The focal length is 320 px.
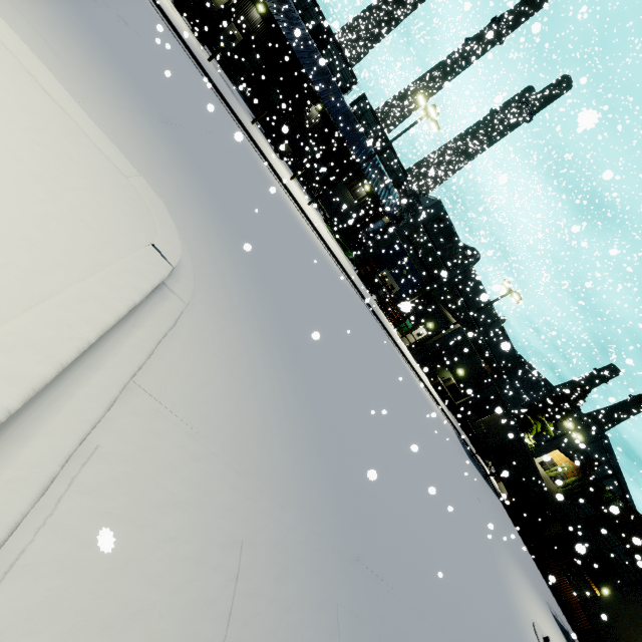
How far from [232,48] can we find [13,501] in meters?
40.5

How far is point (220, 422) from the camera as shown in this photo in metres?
3.21

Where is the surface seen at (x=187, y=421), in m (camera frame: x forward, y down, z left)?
(2.85, 0.89, 1.19)

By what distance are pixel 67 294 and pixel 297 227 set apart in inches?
527

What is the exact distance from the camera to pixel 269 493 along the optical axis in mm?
3246

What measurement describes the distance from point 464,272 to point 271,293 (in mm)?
32324

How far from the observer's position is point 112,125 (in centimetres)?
473

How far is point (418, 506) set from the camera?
725 centimetres

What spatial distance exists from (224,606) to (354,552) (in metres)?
2.25

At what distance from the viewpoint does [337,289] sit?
1487 cm

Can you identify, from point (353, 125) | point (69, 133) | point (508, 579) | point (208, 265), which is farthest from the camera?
point (353, 125)

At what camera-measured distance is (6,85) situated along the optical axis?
2842 millimetres

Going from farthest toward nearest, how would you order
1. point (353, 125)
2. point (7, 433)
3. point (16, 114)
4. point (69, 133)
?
point (353, 125), point (69, 133), point (16, 114), point (7, 433)

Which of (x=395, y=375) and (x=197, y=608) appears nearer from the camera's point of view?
(x=197, y=608)

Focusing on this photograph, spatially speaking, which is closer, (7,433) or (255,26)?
(7,433)

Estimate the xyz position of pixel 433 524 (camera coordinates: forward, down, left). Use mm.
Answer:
(7488, 4739, -2633)

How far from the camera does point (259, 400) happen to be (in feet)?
13.2

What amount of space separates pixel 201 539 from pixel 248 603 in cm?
61

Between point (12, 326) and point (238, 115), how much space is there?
18.5 metres

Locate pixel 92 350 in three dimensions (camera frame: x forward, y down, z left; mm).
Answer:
(2346, 216, 1668)

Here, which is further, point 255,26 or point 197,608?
point 255,26

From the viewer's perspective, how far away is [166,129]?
6.69 m

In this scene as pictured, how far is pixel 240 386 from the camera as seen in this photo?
383cm
